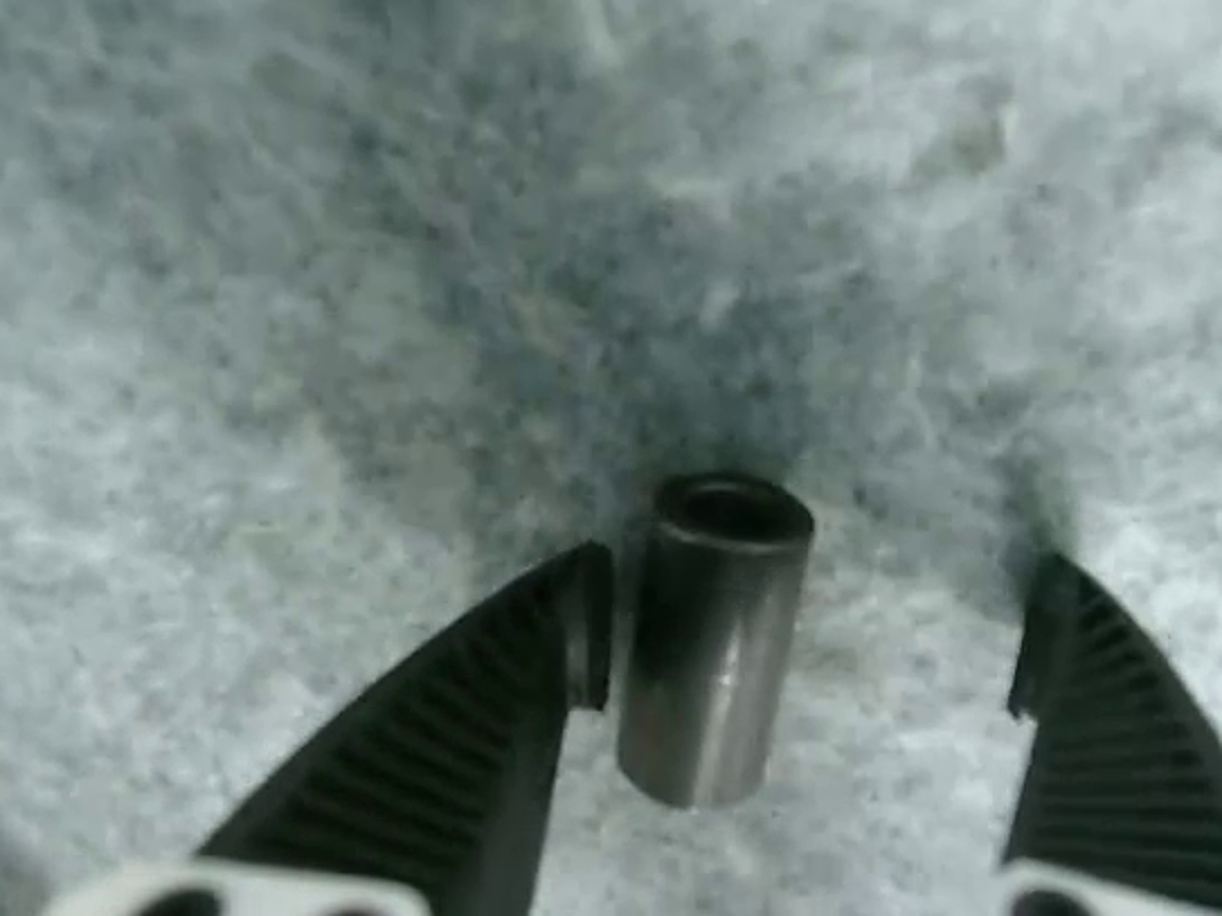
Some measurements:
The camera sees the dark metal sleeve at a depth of 11.3 centimeters.
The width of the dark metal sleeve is 1.8 centimeters.
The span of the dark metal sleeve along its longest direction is 4.0 centimeters.
